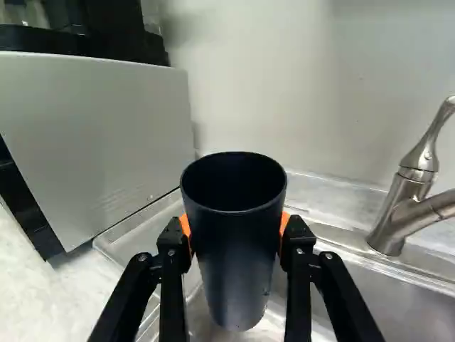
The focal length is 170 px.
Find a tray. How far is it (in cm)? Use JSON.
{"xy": [136, 216], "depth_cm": 38.5}
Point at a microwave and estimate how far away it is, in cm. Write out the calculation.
Position in the image: (93, 142)
Edges: (97, 58), (97, 234)
Size in the image = 234 - 58 = 176 px
Actual size ~ 30.3 cm
Distance from the camera = focal length * actual size / size in the image = 170 * 30.3 / 176 = 29.3 cm
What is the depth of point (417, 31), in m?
0.264
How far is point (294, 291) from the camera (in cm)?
9.7
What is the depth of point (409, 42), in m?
0.274
